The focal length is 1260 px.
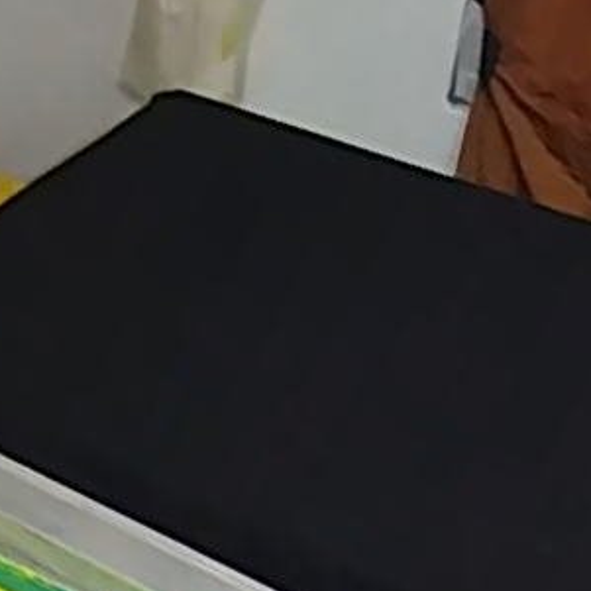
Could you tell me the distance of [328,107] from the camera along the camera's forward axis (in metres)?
1.36

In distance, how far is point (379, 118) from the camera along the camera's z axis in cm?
133.3

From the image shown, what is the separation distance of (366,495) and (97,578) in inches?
5.80

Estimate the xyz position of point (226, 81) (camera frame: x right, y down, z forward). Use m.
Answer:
(-0.072, -0.220, 1.321)

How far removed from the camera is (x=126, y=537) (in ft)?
2.07

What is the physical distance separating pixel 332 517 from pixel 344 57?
0.75m

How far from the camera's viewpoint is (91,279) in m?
0.69

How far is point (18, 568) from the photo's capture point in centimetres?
64.0

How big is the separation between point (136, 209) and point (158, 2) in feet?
1.96

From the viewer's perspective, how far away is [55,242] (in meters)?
0.70

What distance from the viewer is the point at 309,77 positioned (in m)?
1.35

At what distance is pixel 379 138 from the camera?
1.34 m

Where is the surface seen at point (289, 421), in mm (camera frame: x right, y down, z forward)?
(-3, 67, 669)

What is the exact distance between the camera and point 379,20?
1.27 m

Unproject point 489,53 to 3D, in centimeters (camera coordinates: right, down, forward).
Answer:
(17.9, -22.3, 120.6)
